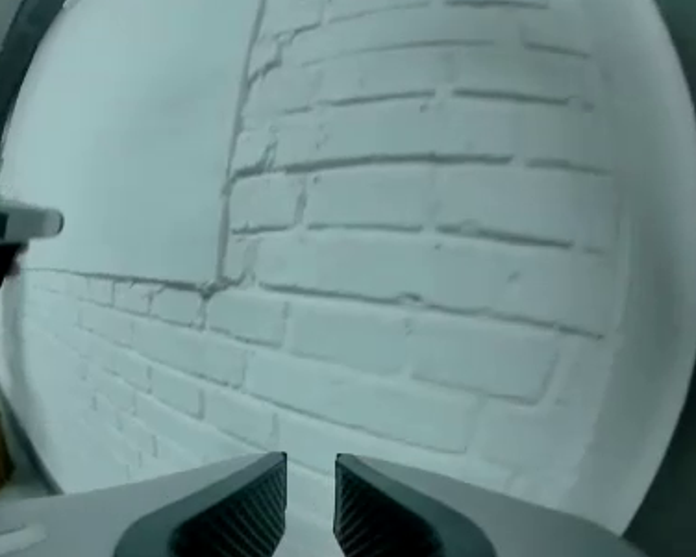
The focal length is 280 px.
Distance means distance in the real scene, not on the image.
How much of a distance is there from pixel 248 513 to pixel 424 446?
215 mm

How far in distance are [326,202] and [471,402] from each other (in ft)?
0.754

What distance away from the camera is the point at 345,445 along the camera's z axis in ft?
0.845

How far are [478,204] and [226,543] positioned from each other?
27.0 cm

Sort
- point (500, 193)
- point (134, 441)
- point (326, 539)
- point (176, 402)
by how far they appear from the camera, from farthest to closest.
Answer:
point (134, 441) > point (176, 402) > point (326, 539) > point (500, 193)

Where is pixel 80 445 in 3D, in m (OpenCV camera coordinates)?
(-0.724, 0.426, 0.468)

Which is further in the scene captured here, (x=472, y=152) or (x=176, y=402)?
(x=176, y=402)

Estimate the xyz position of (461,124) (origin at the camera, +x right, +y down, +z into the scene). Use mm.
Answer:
(102, -139, 236)

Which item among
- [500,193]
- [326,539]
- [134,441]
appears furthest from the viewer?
[134,441]

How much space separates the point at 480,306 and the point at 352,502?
19.3cm

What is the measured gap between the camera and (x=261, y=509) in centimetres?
7.6

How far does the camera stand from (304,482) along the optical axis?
0.882 ft

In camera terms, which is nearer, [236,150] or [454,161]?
[454,161]

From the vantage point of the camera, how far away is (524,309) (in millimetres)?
218

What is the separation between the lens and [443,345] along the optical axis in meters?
0.237

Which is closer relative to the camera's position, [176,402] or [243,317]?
[243,317]

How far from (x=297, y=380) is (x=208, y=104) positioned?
36.7cm

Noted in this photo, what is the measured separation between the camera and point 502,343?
222 millimetres

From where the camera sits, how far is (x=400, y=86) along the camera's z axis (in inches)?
9.95

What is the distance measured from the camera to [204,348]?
0.318 m

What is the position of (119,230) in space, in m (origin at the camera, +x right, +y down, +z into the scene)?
(-0.370, -0.094, 0.376)

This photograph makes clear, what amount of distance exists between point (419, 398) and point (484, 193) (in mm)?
190

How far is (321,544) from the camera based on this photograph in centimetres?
25.7
